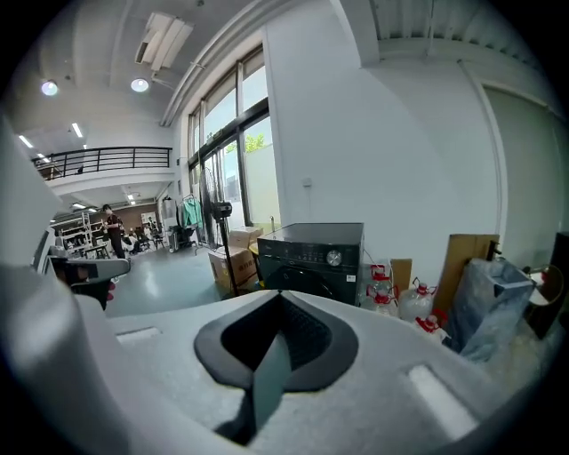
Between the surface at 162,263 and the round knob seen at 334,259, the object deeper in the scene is the surface at 162,263.
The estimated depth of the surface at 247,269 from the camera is 1.7 m.
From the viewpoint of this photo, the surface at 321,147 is 1.2 m away.
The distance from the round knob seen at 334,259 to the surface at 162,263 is 3.7 m.
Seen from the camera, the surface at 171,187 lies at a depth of 3.8 m.
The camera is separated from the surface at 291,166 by 1.4 m.
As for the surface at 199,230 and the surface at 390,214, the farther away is the surface at 199,230.
